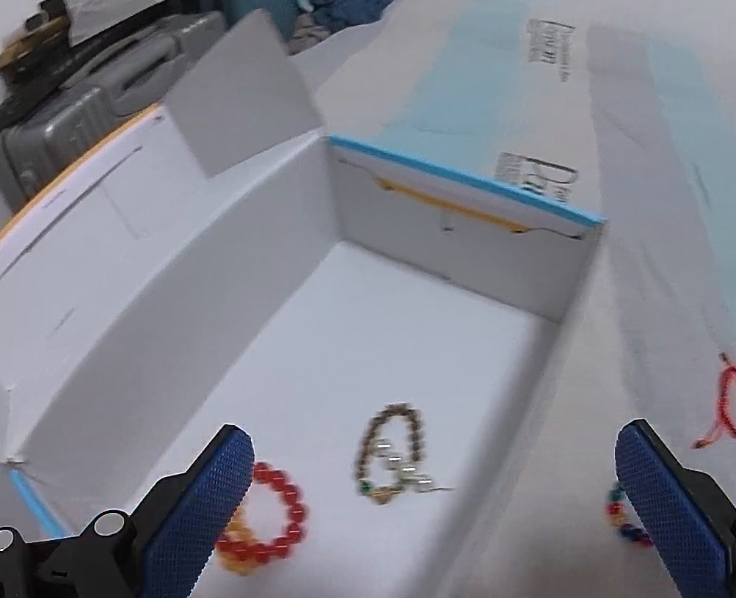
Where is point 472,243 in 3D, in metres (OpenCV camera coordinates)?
(0.081, -0.044, 0.344)

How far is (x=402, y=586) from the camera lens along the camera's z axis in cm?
24.2

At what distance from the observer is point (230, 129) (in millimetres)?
423

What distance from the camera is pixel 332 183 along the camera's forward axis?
1.264 feet

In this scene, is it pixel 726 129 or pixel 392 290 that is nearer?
pixel 392 290

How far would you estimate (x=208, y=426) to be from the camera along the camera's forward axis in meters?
0.33

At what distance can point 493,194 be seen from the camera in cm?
29.8

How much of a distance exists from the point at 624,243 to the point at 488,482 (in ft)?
1.02

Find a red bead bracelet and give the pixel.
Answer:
(279,516)

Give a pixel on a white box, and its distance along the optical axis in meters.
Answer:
(364,354), 0.355 meters

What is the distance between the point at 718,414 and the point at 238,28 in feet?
1.72

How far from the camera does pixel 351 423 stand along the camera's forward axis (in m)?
0.32

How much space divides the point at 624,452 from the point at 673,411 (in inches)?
10.81

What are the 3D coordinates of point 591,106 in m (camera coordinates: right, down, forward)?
(0.369, -0.335, 0.651)

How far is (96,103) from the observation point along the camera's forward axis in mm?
503

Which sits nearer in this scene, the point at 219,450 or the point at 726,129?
the point at 219,450

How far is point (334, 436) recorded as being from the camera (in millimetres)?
313

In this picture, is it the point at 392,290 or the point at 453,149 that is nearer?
the point at 392,290

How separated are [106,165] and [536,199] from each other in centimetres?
43.4
